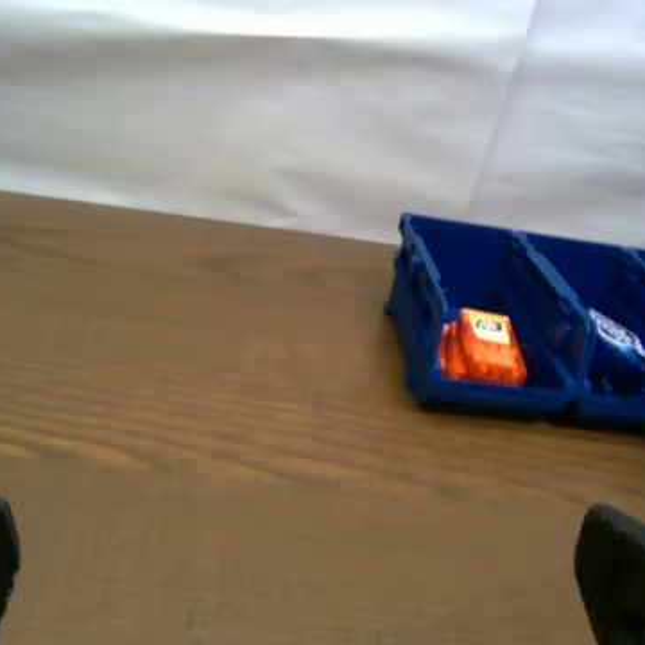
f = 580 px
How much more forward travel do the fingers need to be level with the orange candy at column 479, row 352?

About 0.274 metres along the axis.

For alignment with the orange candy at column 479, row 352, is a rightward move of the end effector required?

Yes

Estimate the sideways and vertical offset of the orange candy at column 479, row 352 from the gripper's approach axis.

The gripper should go 0.111 metres right and 0.115 metres down.

